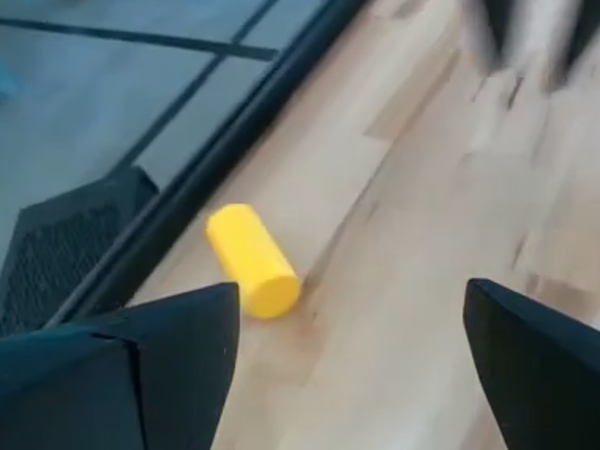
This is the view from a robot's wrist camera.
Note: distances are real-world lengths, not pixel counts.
1. Could you work out the distance between point (158, 5) and point (589, 291)?
about 108.8 in
2. Which is further off, point (340, 60) or point (245, 431)?
point (340, 60)
3. Report the depth value at point (158, 5).
about 101.8 in
